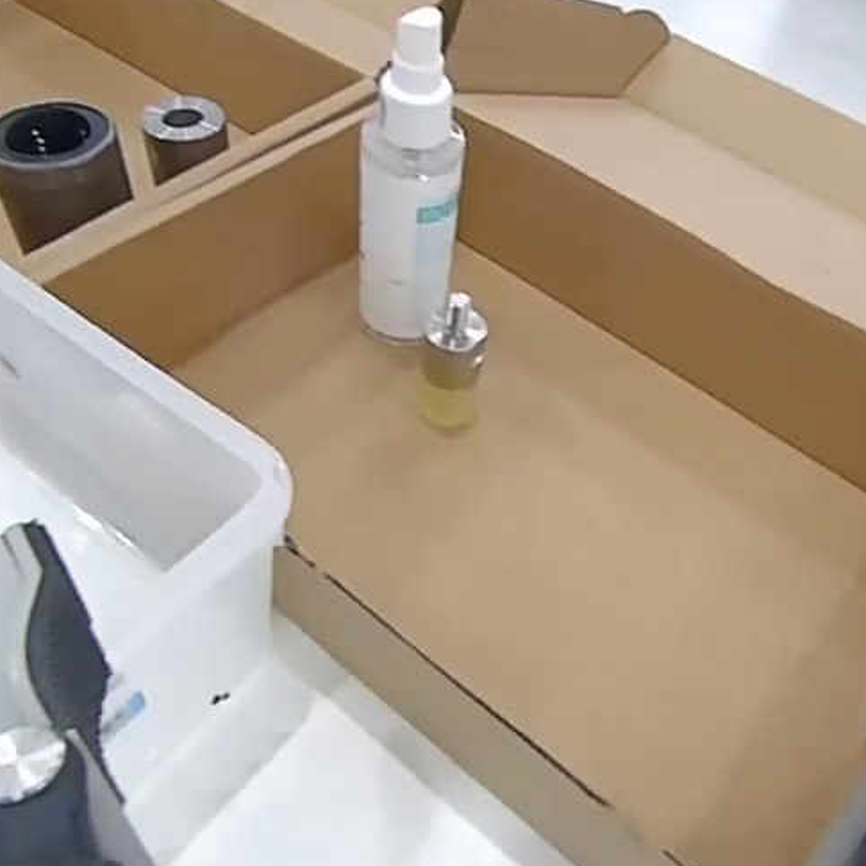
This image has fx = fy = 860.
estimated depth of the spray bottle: 32.3 centimeters
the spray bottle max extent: 13.8 centimeters
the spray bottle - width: 3.9 centimeters
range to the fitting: 33.8 centimeters
